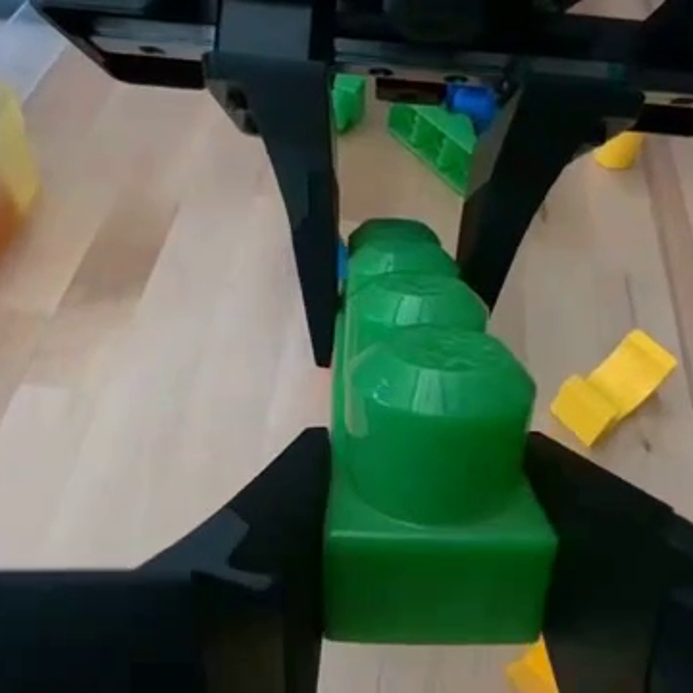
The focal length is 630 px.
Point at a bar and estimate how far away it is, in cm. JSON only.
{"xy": [432, 443], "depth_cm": 7.8}
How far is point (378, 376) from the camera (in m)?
0.083
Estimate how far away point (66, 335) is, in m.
0.363
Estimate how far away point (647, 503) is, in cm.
7.7
